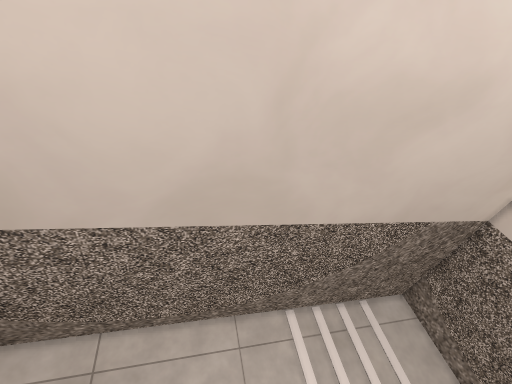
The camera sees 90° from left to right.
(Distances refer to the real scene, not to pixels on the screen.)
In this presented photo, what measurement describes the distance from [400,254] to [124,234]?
1209 millimetres

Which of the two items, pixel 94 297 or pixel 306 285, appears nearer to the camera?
pixel 94 297

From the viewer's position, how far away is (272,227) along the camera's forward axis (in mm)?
887

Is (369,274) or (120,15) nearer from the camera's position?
(120,15)

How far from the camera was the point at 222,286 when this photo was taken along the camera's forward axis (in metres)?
1.086

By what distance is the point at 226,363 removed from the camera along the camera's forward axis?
1150mm

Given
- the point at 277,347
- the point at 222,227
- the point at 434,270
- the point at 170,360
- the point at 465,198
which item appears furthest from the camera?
the point at 434,270

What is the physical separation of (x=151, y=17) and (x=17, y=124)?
0.332 metres

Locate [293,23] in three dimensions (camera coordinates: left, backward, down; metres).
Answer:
(-0.070, -0.481, -0.314)

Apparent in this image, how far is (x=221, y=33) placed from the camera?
0.467 m

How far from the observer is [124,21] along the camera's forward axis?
0.425 metres

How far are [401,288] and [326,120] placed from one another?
140.9 cm

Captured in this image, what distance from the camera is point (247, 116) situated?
58.8 centimetres

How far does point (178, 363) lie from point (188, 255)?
0.573 m

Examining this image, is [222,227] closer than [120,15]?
No

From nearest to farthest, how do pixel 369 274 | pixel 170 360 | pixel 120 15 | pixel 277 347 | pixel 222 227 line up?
1. pixel 120 15
2. pixel 222 227
3. pixel 170 360
4. pixel 277 347
5. pixel 369 274

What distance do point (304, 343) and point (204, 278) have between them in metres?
0.671

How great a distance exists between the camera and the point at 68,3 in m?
0.396

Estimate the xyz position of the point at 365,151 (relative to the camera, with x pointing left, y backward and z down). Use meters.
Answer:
(-0.315, -0.741, -0.116)

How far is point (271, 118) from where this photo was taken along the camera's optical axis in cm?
60.4

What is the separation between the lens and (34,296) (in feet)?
2.814

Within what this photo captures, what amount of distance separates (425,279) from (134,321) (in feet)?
5.138

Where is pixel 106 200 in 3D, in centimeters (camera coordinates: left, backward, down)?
(38.2, -65.9, 2.2)
